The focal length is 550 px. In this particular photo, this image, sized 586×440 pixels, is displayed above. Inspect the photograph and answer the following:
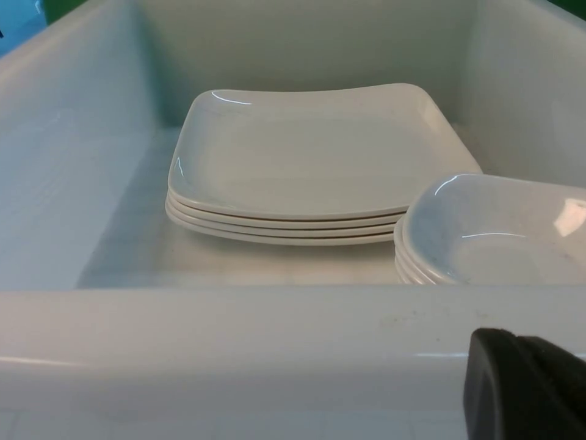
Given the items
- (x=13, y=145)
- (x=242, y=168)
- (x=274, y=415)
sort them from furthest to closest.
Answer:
(x=242, y=168) → (x=13, y=145) → (x=274, y=415)

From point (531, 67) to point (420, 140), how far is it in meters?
0.107

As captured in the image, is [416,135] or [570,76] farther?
[416,135]

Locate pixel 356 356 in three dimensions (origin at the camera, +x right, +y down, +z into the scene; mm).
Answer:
(14, 31, 125)

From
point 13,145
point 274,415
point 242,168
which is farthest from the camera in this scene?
point 242,168

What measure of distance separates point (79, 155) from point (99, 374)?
321 millimetres

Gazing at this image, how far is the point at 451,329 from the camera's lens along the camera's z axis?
134mm

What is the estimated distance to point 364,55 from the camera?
1.866 ft

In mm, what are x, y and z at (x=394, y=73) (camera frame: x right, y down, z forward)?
(107, -154, 579)

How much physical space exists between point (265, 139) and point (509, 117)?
0.212 metres

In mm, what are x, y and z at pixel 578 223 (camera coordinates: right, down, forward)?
(159, 2, 305)

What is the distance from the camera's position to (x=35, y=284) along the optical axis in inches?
13.65

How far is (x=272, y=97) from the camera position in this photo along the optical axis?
21.91 inches

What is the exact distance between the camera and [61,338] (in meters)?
0.135

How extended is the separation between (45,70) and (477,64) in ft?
1.263

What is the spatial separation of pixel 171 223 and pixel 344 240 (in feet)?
0.494

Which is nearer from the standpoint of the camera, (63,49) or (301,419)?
(301,419)

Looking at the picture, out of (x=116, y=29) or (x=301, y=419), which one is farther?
(x=116, y=29)

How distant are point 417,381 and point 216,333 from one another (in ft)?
0.160

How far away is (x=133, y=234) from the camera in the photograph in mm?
432

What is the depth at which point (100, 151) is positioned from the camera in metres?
0.454

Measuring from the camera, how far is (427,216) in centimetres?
31.6

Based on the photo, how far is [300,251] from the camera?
1.332 feet
